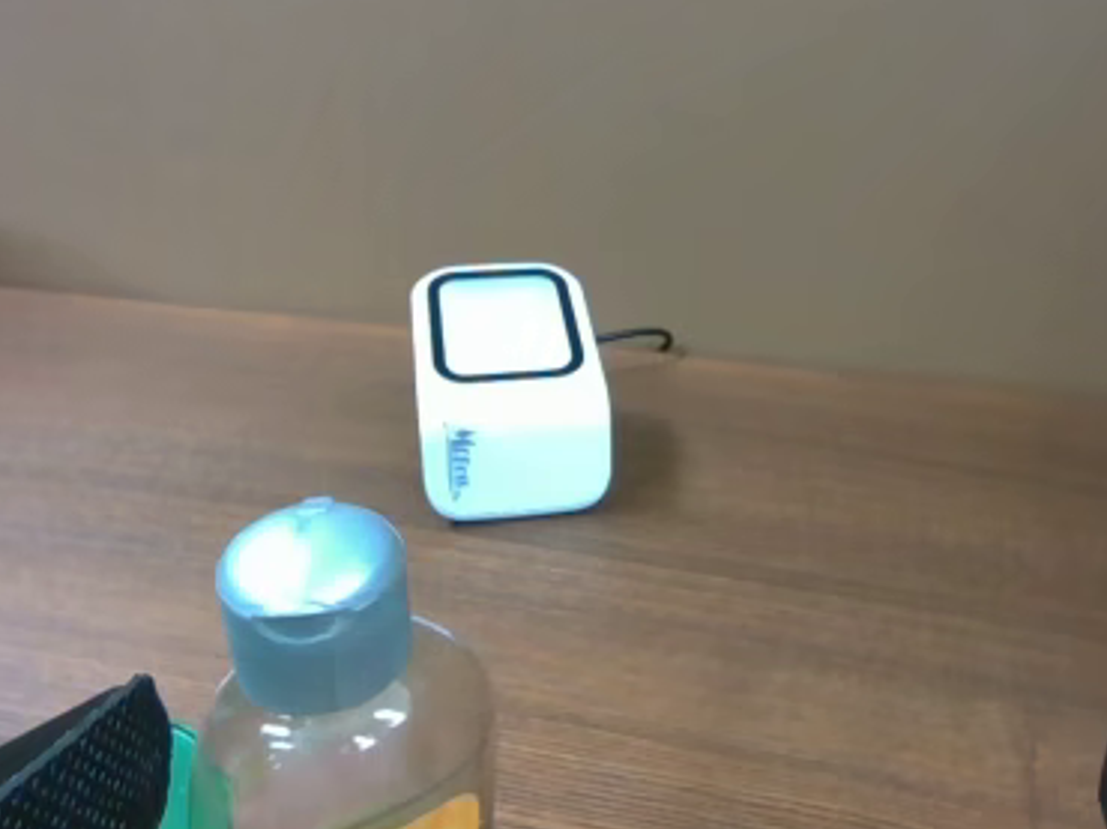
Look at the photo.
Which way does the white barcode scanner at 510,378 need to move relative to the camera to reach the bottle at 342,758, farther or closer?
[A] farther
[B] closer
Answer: [B] closer
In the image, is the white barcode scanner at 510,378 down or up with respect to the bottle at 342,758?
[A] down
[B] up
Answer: [B] up
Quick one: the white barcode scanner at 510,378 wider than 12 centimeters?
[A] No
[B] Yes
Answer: [A] No
